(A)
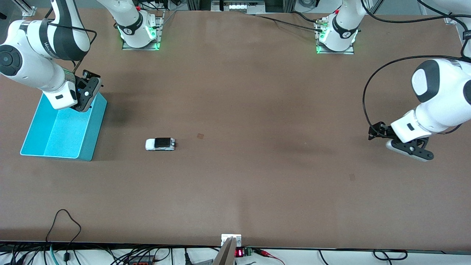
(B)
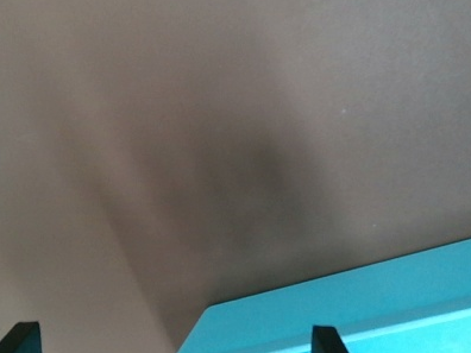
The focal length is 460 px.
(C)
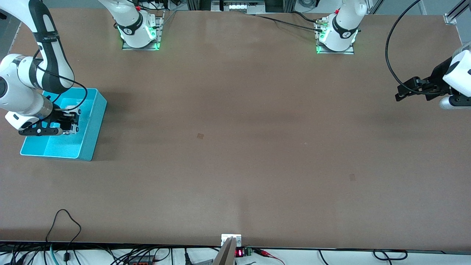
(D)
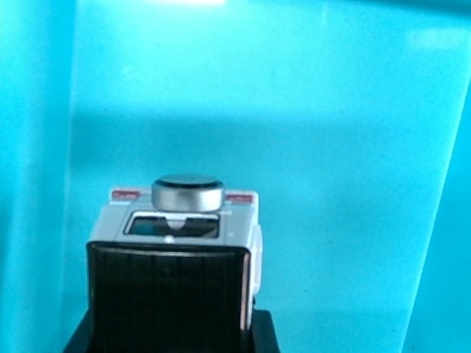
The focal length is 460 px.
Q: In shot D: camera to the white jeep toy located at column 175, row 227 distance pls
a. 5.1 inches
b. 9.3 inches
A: a
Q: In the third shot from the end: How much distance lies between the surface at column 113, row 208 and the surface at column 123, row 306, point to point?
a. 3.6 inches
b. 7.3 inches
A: a
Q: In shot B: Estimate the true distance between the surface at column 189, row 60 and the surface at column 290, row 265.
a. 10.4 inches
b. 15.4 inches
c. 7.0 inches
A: c
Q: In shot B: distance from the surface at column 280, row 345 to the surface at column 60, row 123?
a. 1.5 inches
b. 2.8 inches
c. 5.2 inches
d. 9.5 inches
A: d
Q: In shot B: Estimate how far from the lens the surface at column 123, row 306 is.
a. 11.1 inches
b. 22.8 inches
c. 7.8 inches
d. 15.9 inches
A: d
